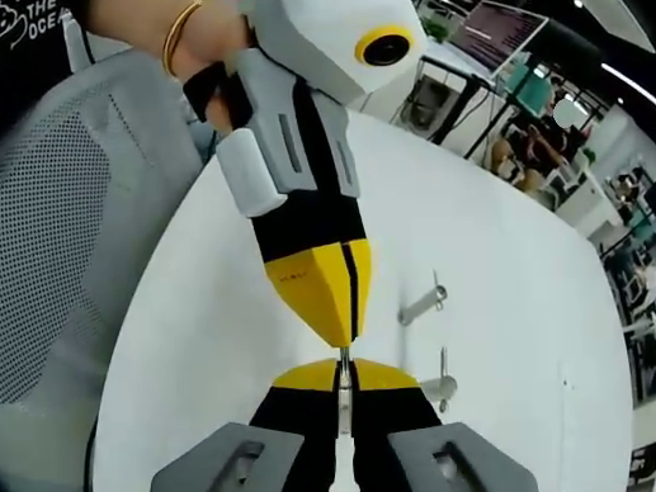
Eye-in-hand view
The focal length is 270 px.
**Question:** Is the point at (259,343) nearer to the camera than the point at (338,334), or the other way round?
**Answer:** the point at (338,334)

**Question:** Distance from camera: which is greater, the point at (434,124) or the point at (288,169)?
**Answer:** the point at (434,124)

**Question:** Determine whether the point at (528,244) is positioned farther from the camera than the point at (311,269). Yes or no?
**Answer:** yes

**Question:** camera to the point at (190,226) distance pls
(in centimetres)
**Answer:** about 24 centimeters

